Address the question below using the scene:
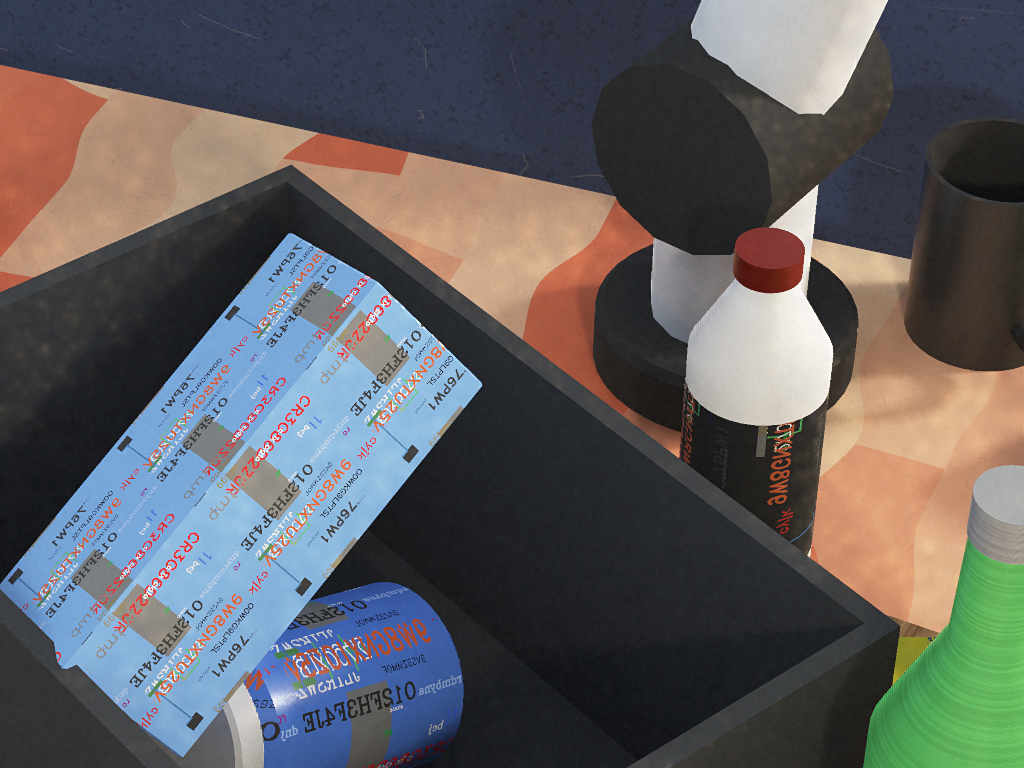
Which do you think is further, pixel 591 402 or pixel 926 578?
pixel 926 578

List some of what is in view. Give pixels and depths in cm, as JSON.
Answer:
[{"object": "bottle", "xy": [761, 388], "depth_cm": 130.3}]

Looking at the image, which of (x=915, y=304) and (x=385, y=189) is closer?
(x=915, y=304)

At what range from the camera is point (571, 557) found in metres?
1.276

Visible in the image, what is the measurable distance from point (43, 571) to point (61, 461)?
7.94 inches

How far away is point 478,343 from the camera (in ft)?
4.154

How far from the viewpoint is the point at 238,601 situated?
113.2 cm

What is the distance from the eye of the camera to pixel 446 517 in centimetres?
134.8

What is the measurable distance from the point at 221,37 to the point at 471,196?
0.281 metres

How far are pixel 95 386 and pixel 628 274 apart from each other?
1.027ft

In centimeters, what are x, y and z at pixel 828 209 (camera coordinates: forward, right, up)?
(176.5, 18.5, 10.2)

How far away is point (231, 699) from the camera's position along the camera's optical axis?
118.0cm

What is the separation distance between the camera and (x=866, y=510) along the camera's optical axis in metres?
1.436

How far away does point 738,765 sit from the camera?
1.100 m

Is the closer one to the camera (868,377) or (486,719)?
(486,719)

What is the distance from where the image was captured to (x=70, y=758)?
111.7 cm

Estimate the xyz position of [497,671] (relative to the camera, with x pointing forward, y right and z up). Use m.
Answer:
(1.341, -0.006, -0.127)

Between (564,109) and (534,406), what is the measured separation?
0.560m
